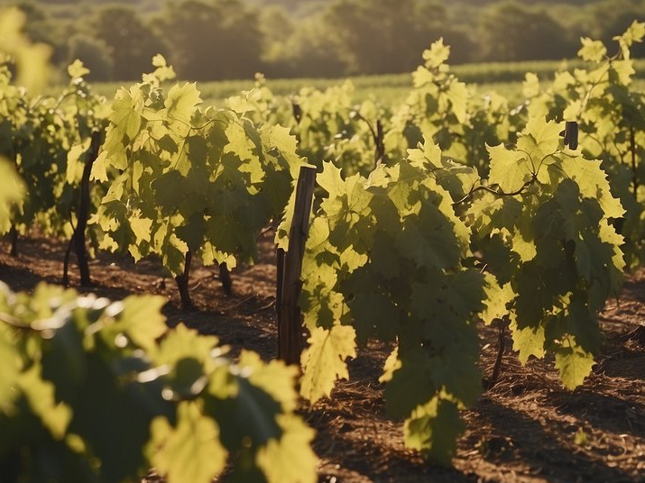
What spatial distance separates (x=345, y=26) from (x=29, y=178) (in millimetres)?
66828

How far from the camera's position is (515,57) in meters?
75.9

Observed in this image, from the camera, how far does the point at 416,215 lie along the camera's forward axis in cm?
441

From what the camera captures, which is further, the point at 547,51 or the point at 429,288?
the point at 547,51

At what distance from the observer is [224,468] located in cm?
423

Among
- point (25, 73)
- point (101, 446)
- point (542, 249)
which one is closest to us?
point (25, 73)

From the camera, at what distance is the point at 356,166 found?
375 inches

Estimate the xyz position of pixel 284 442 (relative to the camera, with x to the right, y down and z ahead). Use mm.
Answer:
(-109, 580, 2841)

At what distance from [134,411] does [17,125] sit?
6.95 m

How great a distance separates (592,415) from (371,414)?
3.83ft

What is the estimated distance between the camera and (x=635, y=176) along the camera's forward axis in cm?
763

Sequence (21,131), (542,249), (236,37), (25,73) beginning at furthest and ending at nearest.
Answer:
(236,37) > (21,131) > (542,249) > (25,73)

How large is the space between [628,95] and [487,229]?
2.84 metres

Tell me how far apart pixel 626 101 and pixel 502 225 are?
2857 mm

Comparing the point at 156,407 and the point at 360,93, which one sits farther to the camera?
the point at 360,93

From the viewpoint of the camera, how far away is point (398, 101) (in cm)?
2266

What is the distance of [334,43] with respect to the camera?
7444 cm

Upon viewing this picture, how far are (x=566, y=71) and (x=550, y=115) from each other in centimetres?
80

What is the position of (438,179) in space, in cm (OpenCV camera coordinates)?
(55, -29, 459)

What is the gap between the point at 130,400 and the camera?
2.49 m

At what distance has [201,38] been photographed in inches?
2799

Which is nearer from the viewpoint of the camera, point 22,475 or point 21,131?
point 22,475

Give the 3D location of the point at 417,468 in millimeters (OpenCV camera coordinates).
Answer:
(406, 971, 4222)
